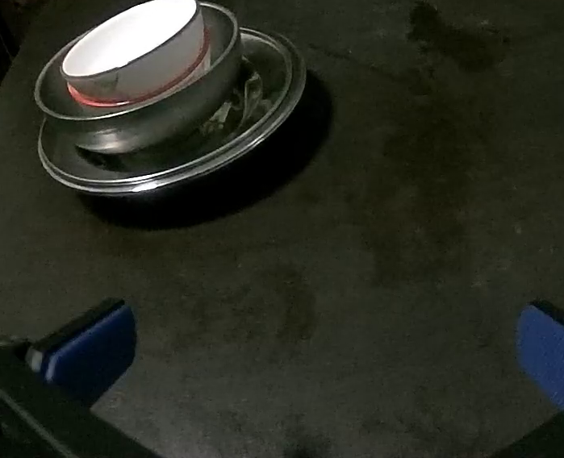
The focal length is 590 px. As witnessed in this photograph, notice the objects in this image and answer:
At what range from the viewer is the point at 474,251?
25.7cm

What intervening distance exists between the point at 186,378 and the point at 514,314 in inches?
5.38

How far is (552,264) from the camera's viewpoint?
24.2 centimetres

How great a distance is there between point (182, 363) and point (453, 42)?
0.275 metres

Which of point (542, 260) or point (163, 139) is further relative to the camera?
point (163, 139)

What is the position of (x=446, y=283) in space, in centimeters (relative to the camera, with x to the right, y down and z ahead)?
(7.0, 2.4, 24.9)

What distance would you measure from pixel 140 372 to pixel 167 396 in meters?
0.018

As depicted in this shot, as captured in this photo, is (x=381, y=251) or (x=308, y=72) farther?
(x=308, y=72)

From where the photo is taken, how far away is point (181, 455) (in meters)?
0.218

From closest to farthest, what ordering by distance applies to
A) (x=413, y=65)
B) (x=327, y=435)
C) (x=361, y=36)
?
(x=327, y=435)
(x=413, y=65)
(x=361, y=36)

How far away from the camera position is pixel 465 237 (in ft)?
0.865

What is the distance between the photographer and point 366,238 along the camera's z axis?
278 millimetres

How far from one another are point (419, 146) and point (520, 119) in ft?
0.200

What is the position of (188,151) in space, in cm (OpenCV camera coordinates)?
(-4.8, -3.9, 30.4)

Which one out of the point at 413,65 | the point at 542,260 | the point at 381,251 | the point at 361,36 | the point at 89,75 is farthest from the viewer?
the point at 361,36

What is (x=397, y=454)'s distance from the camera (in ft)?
0.661

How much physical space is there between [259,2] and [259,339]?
1.087 ft

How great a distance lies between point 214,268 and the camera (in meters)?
0.283

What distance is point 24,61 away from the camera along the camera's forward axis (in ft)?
1.654

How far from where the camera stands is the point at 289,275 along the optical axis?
272 mm

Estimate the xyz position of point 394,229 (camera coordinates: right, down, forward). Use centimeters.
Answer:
(5.2, 0.1, 27.7)

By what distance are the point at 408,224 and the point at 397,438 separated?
0.107 m

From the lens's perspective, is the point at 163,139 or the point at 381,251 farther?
the point at 163,139
